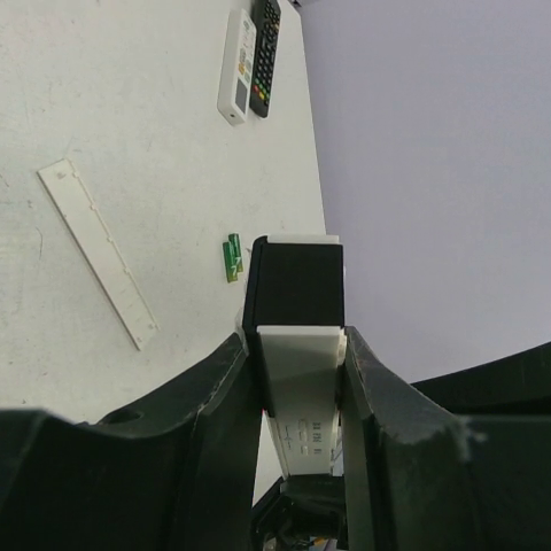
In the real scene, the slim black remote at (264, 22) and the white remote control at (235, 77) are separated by 138 millimetres, point to point.
